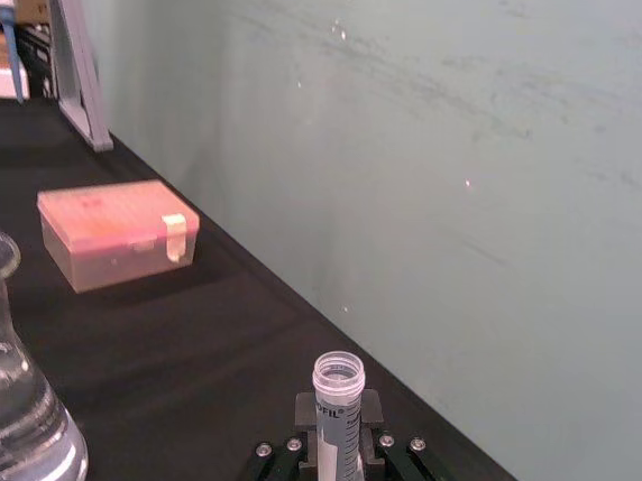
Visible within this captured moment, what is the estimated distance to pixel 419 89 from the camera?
68.2cm

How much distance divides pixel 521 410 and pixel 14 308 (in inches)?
27.22

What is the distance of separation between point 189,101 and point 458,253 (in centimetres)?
77.0

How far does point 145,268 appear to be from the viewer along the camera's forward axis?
0.400m

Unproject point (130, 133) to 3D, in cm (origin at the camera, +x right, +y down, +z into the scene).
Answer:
(-59.2, -33.2, 137.3)

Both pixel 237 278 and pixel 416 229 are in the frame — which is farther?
pixel 416 229

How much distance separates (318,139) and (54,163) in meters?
0.452

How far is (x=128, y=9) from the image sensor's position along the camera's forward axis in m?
1.198

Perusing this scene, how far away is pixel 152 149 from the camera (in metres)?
1.297

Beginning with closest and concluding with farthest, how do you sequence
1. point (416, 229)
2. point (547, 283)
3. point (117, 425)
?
point (117, 425) → point (547, 283) → point (416, 229)

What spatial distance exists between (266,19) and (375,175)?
38.5 centimetres

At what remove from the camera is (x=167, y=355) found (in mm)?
337

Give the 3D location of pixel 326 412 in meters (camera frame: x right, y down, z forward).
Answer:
(0.002, 0.057, 0.144)

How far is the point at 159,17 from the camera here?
1.102 m

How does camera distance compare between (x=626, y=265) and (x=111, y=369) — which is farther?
(x=626, y=265)

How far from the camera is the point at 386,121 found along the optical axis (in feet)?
2.405

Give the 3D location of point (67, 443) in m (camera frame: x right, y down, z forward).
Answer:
(-0.130, 0.105, 0.222)

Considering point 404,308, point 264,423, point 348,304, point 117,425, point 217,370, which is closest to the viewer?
point 117,425

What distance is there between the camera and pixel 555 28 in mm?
542

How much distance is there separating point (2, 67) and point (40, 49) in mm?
125

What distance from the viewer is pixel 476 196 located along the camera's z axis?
658 mm

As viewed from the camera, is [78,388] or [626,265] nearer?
[78,388]

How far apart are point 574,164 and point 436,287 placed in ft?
0.929
